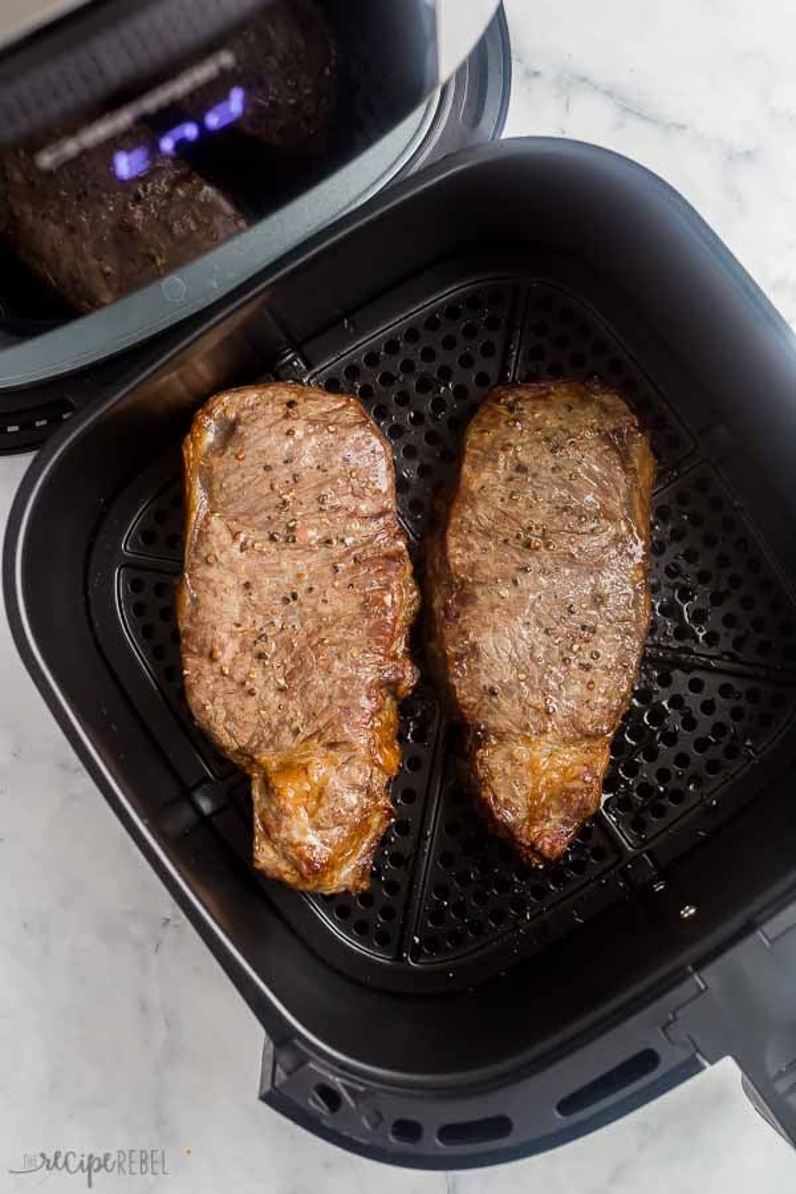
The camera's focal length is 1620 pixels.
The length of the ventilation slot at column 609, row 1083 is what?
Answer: 4 centimeters.
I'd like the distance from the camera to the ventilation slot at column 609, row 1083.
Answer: 55 centimeters.
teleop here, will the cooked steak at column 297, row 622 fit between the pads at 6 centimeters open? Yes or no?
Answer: No.
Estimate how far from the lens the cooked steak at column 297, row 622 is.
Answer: 59 centimeters.
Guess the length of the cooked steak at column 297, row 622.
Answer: 18 centimeters.
